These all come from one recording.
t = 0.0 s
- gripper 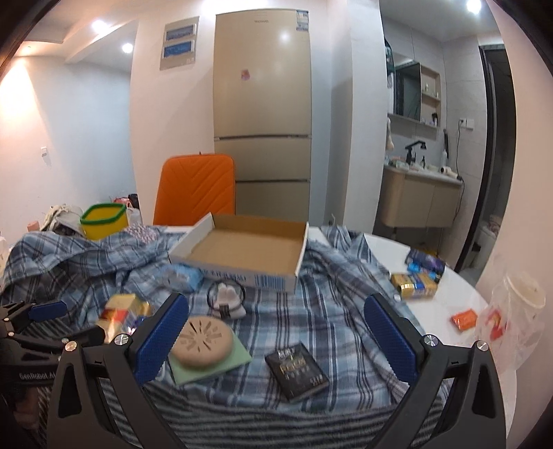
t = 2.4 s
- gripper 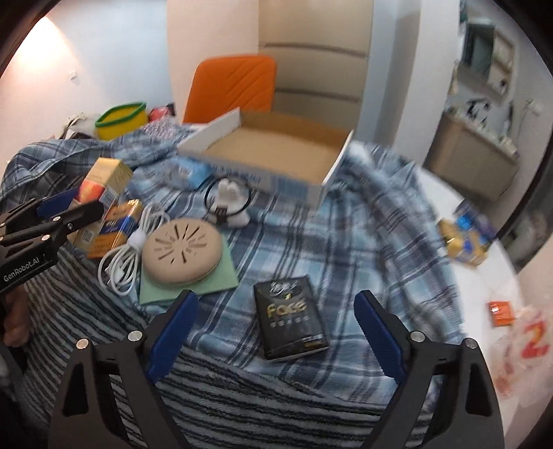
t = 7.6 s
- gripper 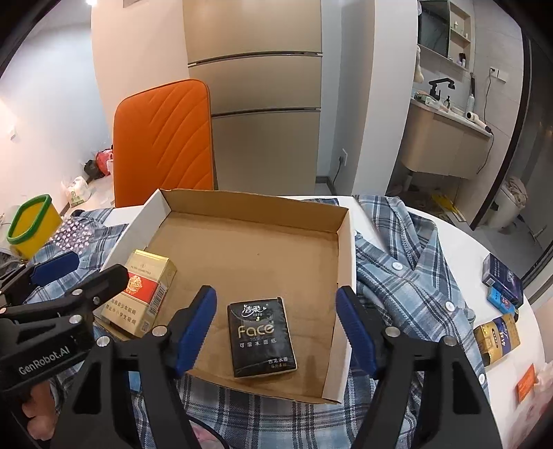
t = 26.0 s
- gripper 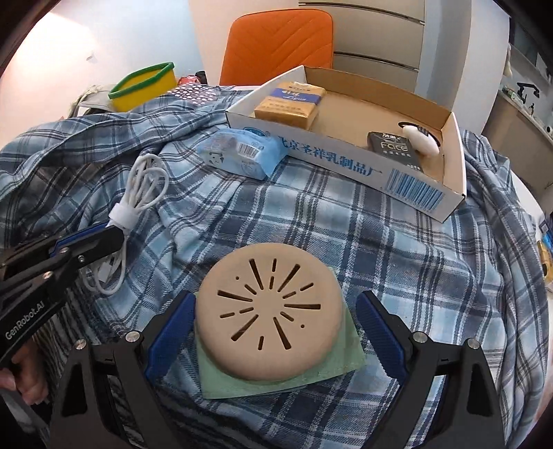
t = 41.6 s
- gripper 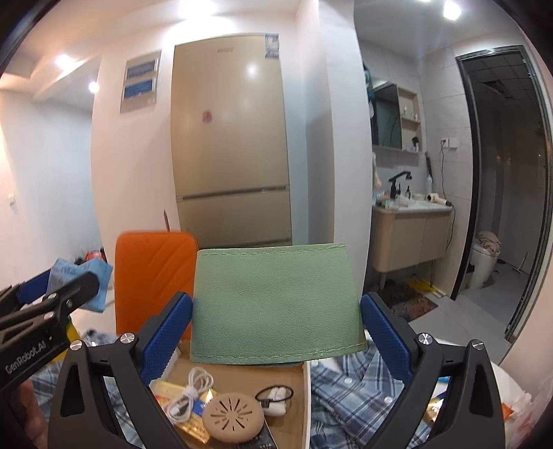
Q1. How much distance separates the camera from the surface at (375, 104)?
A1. The camera is 1.298 metres from the surface at (375, 104).

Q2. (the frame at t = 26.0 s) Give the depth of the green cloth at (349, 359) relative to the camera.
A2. Approximately 0.099 metres.

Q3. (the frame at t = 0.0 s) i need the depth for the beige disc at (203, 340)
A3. Depth: 0.217 metres.

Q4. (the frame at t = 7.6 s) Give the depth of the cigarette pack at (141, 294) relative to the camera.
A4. 0.166 metres.

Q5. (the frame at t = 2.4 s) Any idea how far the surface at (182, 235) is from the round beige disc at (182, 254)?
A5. Around 0.024 metres, point to point.

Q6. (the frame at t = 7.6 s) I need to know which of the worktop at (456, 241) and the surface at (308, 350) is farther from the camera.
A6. The worktop at (456, 241), I'd say.

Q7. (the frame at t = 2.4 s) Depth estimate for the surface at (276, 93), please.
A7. Looks like 0.881 metres.

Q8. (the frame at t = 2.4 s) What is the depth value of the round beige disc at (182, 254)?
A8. About 0.180 metres from the camera.

